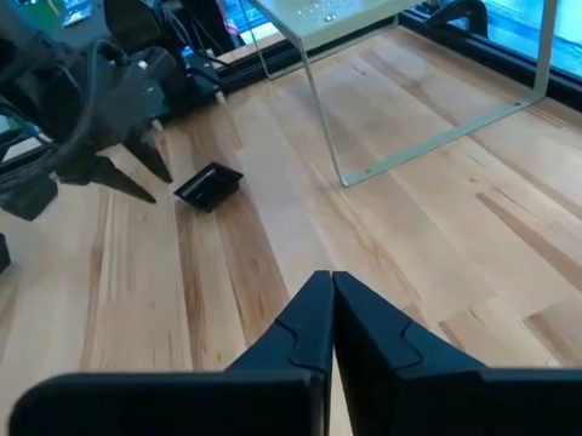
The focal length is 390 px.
Seen from the camera, the point at [421, 181] lies at a depth of 365 mm.
Between the point at [4, 240] and the point at [222, 119], the one that comes first in depth is the point at [4, 240].
The vector from the point at [421, 181] to the point at [4, 240] has a length of 467 mm.
The 3D distance between the point at [565, 165] and the point at [222, 119] comes to 427 mm.
